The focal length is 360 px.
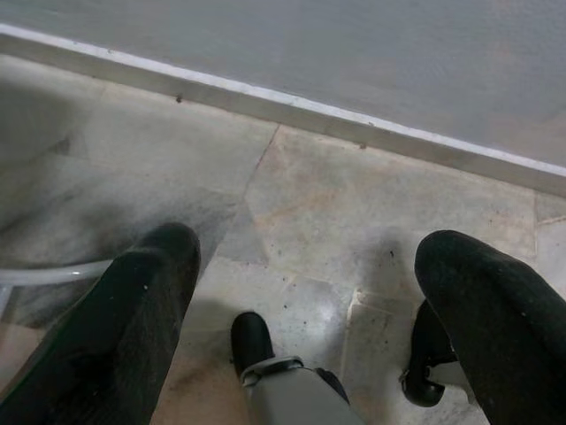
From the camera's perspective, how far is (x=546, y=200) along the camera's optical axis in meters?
0.749

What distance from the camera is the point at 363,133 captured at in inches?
27.51

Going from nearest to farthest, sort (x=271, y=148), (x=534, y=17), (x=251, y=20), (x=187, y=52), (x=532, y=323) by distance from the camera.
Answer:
(x=532, y=323) → (x=534, y=17) → (x=251, y=20) → (x=187, y=52) → (x=271, y=148)

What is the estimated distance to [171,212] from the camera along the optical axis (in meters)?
0.698

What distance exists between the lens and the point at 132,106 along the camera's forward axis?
73.8 centimetres

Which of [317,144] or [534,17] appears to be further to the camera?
[317,144]

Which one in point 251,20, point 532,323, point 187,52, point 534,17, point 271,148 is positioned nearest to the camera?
point 532,323

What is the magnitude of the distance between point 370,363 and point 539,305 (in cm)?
65.9

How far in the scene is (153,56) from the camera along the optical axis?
2.130ft

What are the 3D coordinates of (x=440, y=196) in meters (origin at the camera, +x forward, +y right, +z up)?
(0.732, 0.315, 0.025)

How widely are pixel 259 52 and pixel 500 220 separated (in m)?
0.575

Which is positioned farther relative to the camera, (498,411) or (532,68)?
(532,68)

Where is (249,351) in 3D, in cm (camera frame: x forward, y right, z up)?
(60.2, -5.9, -24.0)

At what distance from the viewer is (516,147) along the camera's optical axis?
64.0 centimetres

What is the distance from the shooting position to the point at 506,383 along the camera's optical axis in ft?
0.223

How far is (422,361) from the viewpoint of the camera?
0.629m

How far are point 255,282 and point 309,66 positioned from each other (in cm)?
38.8

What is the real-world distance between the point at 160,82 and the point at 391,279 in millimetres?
589

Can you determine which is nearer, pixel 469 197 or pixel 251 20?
pixel 251 20

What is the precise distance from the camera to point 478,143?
0.659 metres

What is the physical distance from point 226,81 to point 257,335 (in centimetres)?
45.5

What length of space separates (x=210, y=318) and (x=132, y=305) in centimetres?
63.6

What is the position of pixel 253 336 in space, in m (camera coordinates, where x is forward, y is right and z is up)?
(0.616, -0.055, -0.219)
